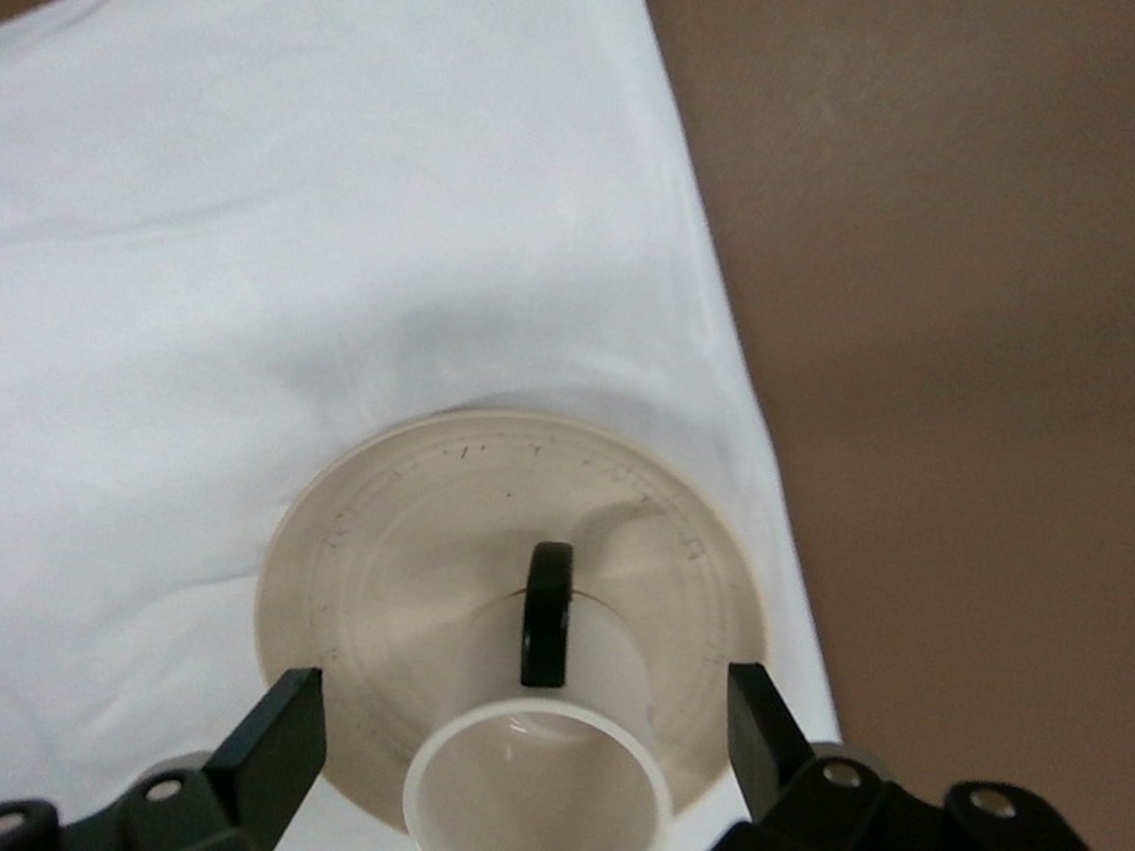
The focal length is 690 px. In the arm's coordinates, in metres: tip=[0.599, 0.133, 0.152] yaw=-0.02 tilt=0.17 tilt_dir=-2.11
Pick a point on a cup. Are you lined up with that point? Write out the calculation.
Cup: at (545, 766)
Going straight down, the gripper lands at: (570, 482)
Offset right in the image ≈ -0.014 m
Offset up in the image ≈ -0.146 m
Image right, in the arm's axes = (cos(yaw), sin(yaw)) = (cos(-0.02), sin(-0.02)) = (1.000, -0.020)
Image up, in the arm's axes = (-sin(yaw), cos(yaw)) = (0.020, 1.000)
Move = offset right · image right + offset up · image up = -0.014 · (1.000, -0.020) + (-0.146) · (0.020, 1.000) = (-0.017, -0.146) m
Goal = tip + move = (0.599, 0.133) + (-0.017, -0.146) = (0.582, -0.013) m
Distance to move = √((-0.017)² + (-0.146)²) = 0.147 m
Lined up (within 0.02 m)? 0.147 ≥ 0.02, so no
